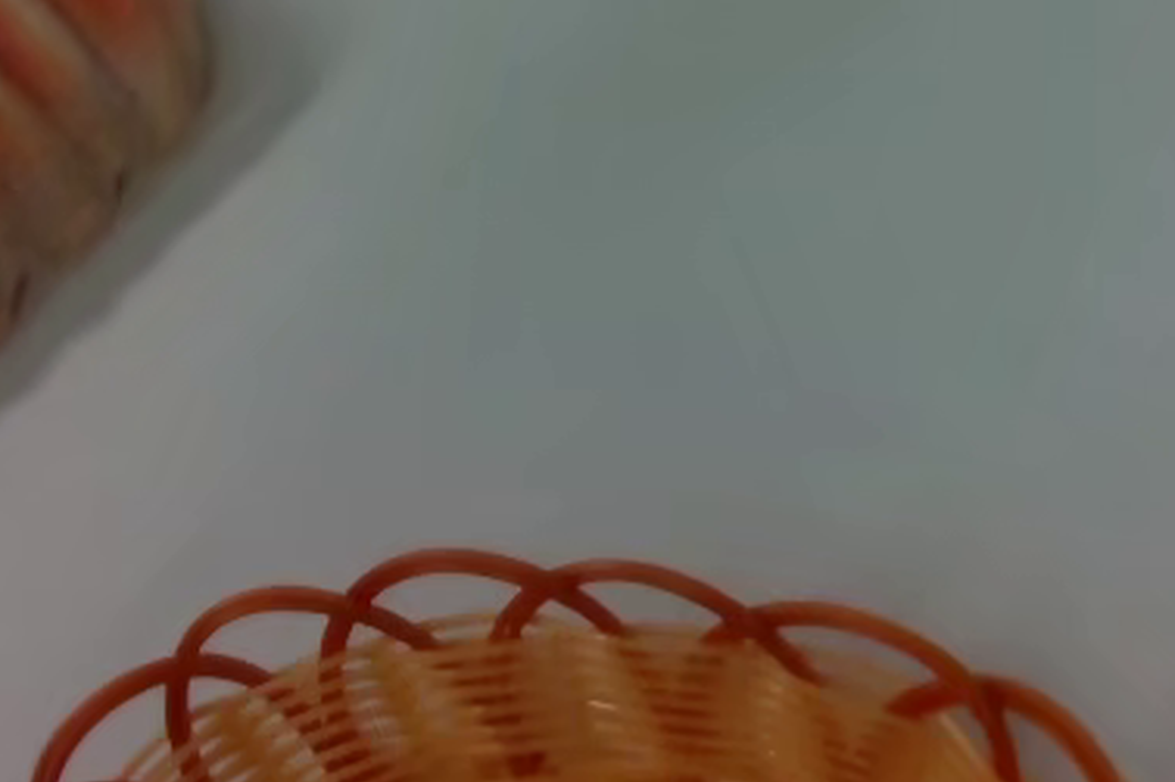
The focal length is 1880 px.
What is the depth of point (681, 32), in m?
0.369
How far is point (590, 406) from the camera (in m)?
0.335
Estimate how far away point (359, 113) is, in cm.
38.1
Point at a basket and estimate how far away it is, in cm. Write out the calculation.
Position in the image: (556, 739)
Endpoints: (67, 719), (1076, 719)
Size in the image = 1076 − 67 = 1009 px
Physical size ≈ 16.4 cm
Depth = focal length × physical size ÷ size in the image = 1880 × 16.4 ÷ 1009 = 30.6 cm
